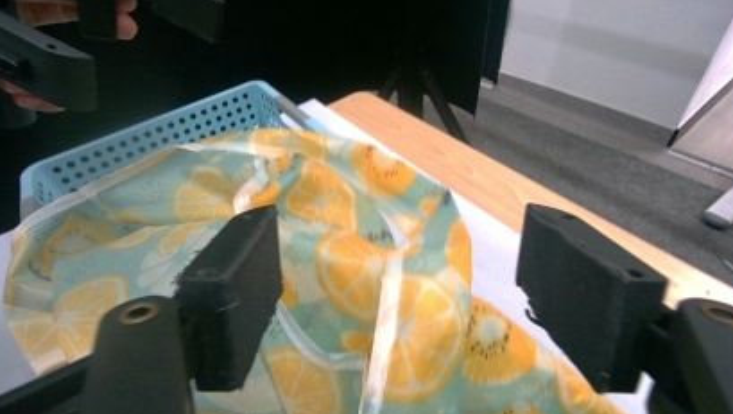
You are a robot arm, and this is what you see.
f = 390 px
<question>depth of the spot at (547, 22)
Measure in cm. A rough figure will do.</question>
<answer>155 cm</answer>
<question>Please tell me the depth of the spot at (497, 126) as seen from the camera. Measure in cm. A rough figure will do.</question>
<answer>163 cm</answer>
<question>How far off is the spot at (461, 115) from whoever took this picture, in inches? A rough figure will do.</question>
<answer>67 in</answer>
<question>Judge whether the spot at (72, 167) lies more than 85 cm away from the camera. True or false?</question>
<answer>false</answer>
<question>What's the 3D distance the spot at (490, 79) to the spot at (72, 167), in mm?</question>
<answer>1799 mm</answer>
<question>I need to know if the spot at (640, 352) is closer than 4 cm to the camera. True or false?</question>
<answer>false</answer>
